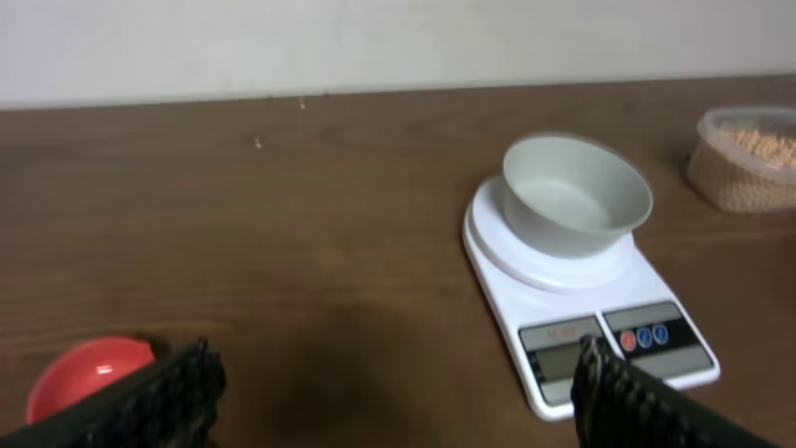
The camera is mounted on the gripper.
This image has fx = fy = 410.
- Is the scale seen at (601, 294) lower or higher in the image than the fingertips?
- Higher
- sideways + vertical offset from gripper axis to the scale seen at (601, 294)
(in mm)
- 160 mm right, 120 mm down
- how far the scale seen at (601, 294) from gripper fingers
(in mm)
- 279 mm
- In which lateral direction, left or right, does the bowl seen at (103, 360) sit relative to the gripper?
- Left
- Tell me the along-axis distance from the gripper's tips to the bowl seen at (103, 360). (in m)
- 0.120 m
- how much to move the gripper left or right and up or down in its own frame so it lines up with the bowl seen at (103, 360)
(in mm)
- 190 mm left, 118 mm down
